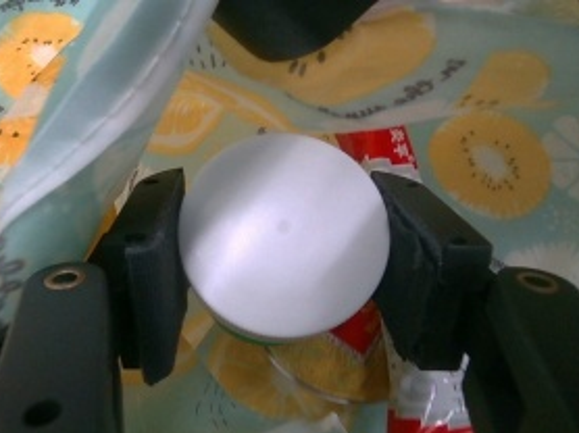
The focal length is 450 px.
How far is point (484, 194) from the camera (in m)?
0.178
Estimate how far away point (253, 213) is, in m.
0.080
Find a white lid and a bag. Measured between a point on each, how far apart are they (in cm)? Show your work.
White lid: pixel (282, 236), depth ≈ 7.9 cm
Bag: pixel (523, 157), depth ≈ 18.2 cm
Offset across the image ≈ 11.2 cm
Depth offset = 18.2 − 7.9 = 10.3 cm
Straight-line distance = √(offset across the image² + depth offset²) = √(11.2² + 10.3²) = 15.2 cm
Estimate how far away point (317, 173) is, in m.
0.085
